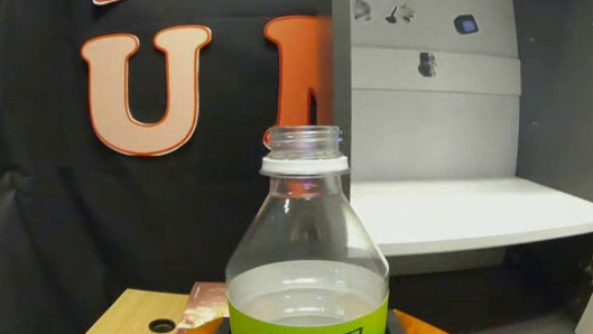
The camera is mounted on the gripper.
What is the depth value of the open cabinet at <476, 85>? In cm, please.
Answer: 53.8
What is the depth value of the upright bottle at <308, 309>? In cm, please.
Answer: 10.5
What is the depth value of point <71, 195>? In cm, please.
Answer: 79.0
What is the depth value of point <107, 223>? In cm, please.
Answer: 78.5
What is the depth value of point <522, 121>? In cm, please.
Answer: 53.6
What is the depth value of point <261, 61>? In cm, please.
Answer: 69.2
